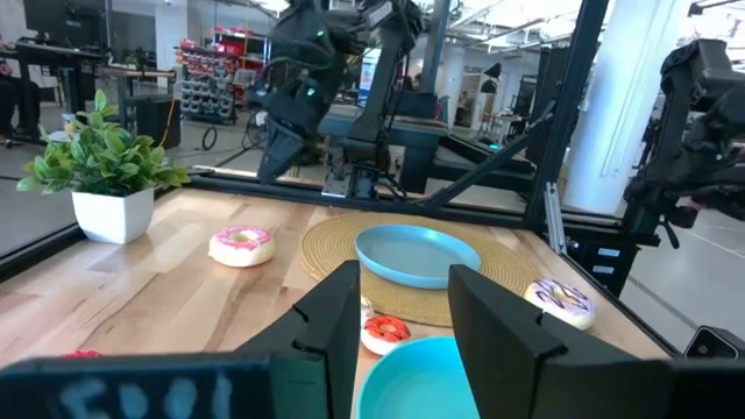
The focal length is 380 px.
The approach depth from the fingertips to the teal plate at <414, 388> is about 5.5 inches.
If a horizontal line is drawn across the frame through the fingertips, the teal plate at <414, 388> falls below it.
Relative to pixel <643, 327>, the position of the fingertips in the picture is higher.
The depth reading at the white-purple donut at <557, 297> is 17.0 inches.
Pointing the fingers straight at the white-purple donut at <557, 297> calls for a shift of 7.8 inches right and 7.2 inches down.
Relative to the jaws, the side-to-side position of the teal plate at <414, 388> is 0.8 inches right.
